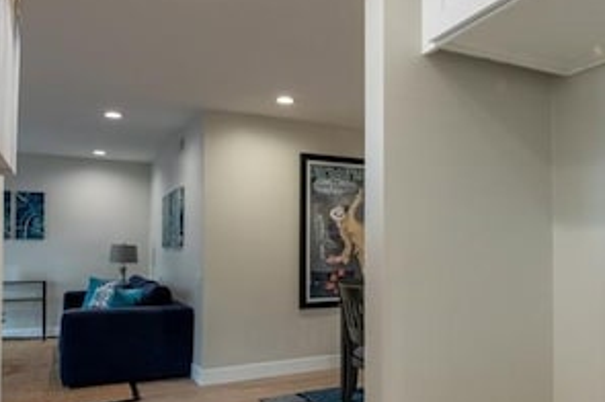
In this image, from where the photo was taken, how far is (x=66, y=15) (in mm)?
3179

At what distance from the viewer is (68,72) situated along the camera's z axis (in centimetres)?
418

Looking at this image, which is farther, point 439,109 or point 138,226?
point 138,226

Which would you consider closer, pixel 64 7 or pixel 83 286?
pixel 64 7

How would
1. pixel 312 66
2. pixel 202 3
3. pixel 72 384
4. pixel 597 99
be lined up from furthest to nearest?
1. pixel 72 384
2. pixel 312 66
3. pixel 202 3
4. pixel 597 99

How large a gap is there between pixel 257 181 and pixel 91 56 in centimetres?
180

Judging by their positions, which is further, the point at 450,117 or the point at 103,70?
the point at 103,70

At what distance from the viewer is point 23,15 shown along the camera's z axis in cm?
320

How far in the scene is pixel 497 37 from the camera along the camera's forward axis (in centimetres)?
161

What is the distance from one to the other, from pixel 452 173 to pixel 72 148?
6.42 metres

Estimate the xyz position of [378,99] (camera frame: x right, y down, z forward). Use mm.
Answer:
(258, -314, 1720)

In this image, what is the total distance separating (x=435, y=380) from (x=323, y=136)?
12.9ft

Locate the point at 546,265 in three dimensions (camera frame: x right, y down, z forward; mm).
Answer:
(926, 244, 1865)

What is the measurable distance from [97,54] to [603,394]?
3477 millimetres

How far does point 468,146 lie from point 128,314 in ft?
12.9

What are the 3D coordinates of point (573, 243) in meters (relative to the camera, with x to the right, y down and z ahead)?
(0.99, 0.15, 1.80)

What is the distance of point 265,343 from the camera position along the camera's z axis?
500cm

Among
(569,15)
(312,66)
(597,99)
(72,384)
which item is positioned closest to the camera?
(569,15)

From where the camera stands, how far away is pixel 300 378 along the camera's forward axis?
4861mm

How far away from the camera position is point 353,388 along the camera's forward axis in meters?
3.89

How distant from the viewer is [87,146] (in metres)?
7.10

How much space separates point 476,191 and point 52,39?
2824 millimetres

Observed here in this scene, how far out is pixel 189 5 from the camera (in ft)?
9.67
